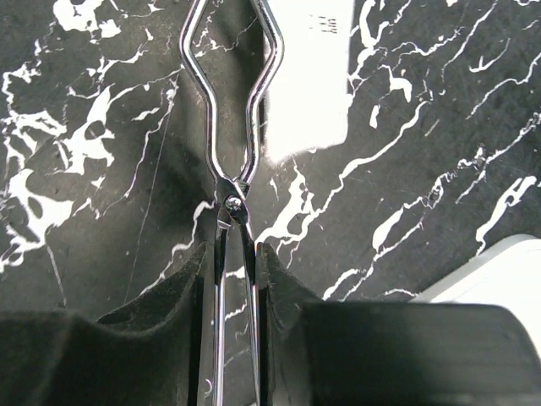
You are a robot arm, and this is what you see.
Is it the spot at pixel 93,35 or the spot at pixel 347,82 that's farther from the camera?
spot at pixel 347,82

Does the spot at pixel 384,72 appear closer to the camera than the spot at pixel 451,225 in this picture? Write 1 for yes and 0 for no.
1

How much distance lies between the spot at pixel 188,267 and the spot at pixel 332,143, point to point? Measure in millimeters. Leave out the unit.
107

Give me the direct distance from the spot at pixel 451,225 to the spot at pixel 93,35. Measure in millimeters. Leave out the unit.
214

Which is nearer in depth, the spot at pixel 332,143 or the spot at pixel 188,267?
spot at pixel 188,267

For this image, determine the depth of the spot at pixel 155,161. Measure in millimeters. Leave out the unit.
165

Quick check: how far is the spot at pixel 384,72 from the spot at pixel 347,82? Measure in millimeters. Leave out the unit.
20

